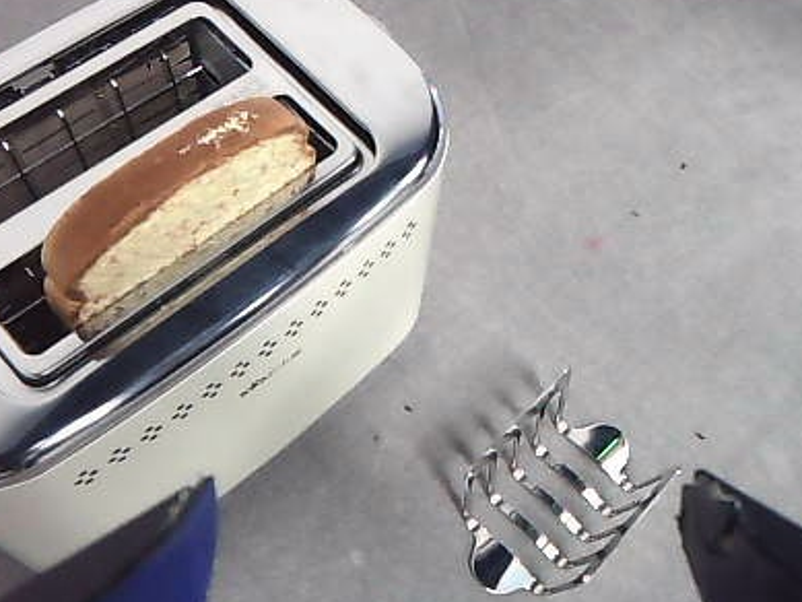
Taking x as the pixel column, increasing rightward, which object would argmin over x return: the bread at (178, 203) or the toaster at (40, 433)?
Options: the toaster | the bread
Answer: the toaster
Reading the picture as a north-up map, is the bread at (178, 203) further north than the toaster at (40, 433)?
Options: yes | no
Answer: yes
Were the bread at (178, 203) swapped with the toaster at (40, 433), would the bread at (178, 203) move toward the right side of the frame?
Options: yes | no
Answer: no
